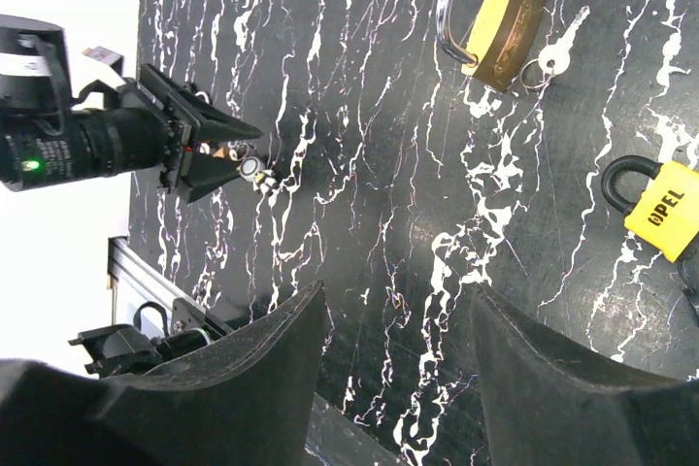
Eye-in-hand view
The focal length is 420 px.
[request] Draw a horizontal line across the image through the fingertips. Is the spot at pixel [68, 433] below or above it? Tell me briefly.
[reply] In the image, the spot at pixel [68, 433] is below the fingertips.
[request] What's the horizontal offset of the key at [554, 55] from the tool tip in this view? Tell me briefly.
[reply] It's 0.112 m right.
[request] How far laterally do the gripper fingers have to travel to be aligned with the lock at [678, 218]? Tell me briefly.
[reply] Best guess: 0.156 m right.
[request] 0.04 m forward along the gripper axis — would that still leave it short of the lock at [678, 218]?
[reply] yes
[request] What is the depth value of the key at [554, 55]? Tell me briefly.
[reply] Looks like 0.279 m.
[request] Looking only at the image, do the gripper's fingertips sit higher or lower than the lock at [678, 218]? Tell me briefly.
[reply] In the image, the gripper's fingertips appear lower than the lock at [678, 218].
